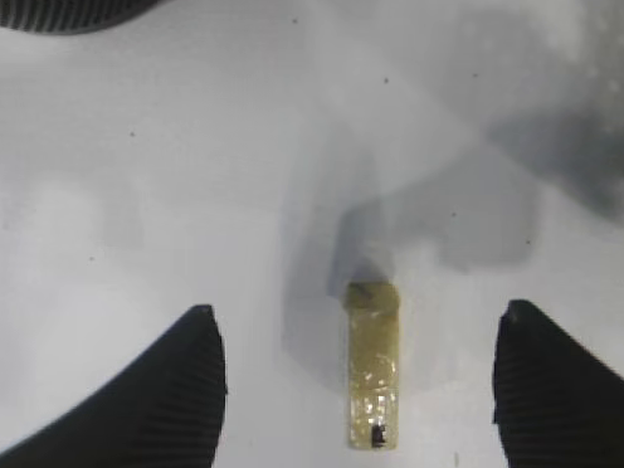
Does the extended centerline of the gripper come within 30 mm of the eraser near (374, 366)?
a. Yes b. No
a. Yes
